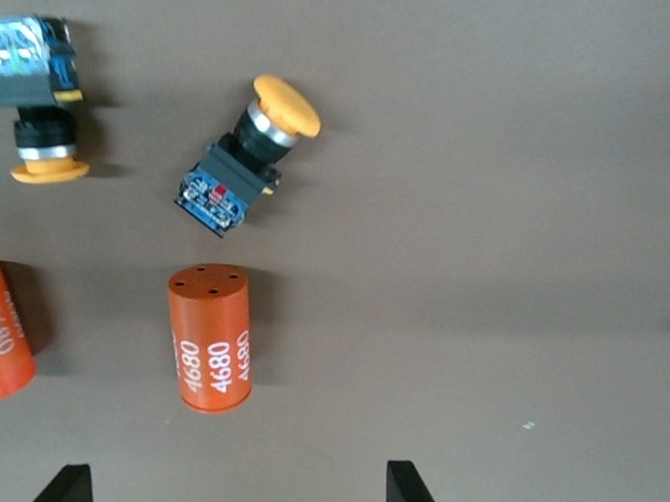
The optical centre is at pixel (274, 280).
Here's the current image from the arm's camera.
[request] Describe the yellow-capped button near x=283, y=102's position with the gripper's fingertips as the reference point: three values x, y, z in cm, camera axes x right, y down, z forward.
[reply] 1.5, -14.3, 7.0
